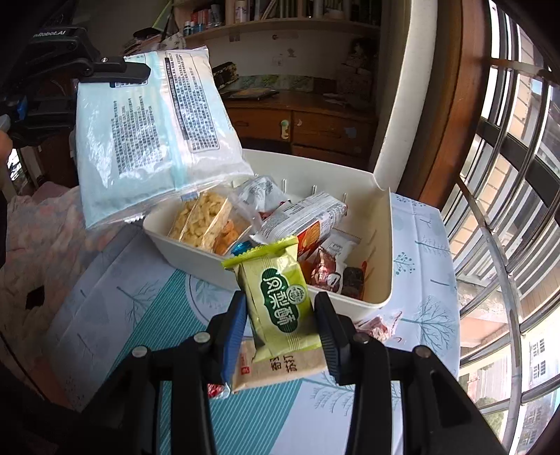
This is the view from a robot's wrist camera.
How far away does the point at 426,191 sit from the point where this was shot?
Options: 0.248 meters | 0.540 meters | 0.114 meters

0.540 meters

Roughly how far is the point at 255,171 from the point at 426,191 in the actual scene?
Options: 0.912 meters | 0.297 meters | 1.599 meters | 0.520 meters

0.520 meters

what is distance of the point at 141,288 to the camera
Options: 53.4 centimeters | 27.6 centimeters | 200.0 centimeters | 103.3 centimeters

27.6 centimeters

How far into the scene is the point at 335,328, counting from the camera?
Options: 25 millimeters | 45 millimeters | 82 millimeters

82 millimeters

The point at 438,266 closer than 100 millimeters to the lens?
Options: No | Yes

No

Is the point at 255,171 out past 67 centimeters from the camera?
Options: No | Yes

No

